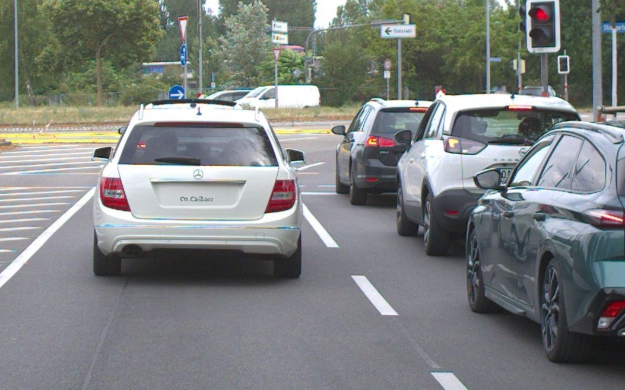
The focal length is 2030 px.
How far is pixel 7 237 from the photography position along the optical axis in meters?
21.3

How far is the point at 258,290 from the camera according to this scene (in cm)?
1636

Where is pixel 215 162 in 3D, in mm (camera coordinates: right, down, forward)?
(-780, -261, 16397)

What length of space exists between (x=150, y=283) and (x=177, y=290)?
1.34 feet

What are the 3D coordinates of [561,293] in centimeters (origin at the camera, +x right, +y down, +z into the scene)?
(153, 60, 1261)

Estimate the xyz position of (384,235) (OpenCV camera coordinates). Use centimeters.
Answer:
(80, 44, 2242)

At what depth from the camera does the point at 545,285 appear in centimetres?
1299

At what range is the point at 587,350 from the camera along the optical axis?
469 inches

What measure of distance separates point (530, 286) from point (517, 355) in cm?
68

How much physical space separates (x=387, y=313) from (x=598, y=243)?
352 centimetres

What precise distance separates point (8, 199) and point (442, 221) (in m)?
9.27

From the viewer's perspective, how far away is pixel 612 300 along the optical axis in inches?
450

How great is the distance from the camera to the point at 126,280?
16.8 metres

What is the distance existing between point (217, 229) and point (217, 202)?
0.22 meters

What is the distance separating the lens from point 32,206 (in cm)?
2659

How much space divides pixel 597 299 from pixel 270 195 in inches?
206

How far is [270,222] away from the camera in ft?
53.7

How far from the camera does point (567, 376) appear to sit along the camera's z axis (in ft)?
38.6
